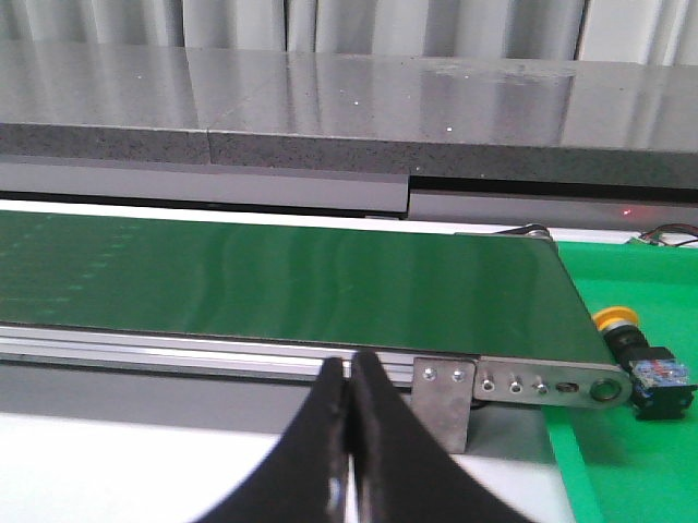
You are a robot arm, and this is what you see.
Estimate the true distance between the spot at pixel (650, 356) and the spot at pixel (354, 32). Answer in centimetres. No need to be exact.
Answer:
99 cm
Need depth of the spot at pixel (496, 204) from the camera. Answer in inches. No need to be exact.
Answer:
24 in
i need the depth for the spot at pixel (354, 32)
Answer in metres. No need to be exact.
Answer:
1.16 m
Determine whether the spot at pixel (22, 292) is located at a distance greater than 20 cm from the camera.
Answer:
Yep
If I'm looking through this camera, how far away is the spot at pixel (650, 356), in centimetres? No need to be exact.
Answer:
35 cm
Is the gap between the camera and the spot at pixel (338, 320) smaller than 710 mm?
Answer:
Yep
